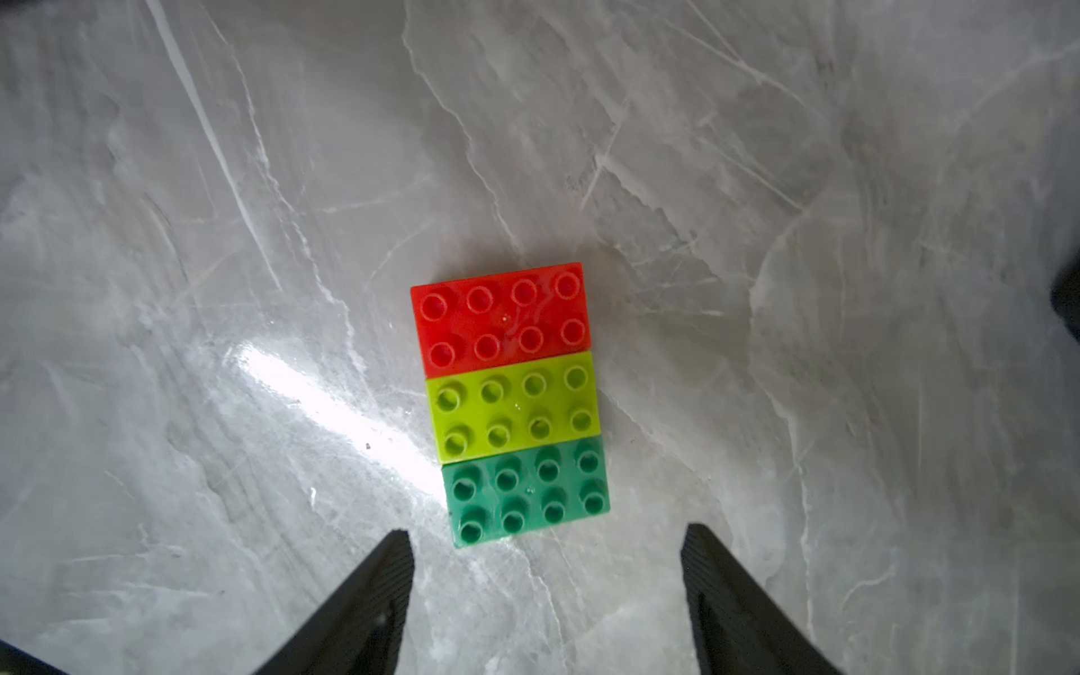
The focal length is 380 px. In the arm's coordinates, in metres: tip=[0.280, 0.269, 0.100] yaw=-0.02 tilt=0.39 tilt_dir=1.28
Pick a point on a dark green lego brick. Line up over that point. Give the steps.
Dark green lego brick: pixel (534, 488)
Where the gripper would land: (524, 462)
Offset right in the image: about 0.004 m
Offset up in the image: about -0.011 m
Image right, in the arm's axes = (cos(yaw), sin(yaw)) = (cos(-0.02), sin(-0.02)) = (1.000, -0.020)
Image up, in the arm's axes = (-sin(yaw), cos(yaw)) = (0.020, 1.000)
Move = offset right * image right + offset up * image up = 0.004 * (1.000, -0.020) + (-0.011) * (0.020, 1.000) = (0.004, -0.011) m
Goal = tip + move = (0.280, 0.269) + (0.004, -0.011) = (0.284, 0.258) m
Distance to move = sqrt(0.004^2 + (-0.011)^2) = 0.012 m
Lined up to begin with (within 0.02 m)? 0.012 < 0.02, so yes
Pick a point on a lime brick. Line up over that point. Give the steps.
Lime brick: pixel (508, 409)
Where the gripper would land: (524, 462)
Offset right in the image: about -0.006 m
Offset up in the image: about 0.020 m
Image right, in the arm's axes = (cos(yaw), sin(yaw)) = (cos(-0.02), sin(-0.02)) = (1.000, -0.020)
Image up, in the arm's axes = (-sin(yaw), cos(yaw)) = (0.020, 1.000)
Move = offset right * image right + offset up * image up = -0.006 * (1.000, -0.020) + 0.020 * (0.020, 1.000) = (-0.006, 0.020) m
Goal = tip + move = (0.280, 0.269) + (-0.006, 0.020) = (0.274, 0.289) m
Distance to move = sqrt((-0.006)^2 + 0.020^2) = 0.021 m
Lined up to begin with (within 0.02 m)? 0.021 >= 0.02, so no
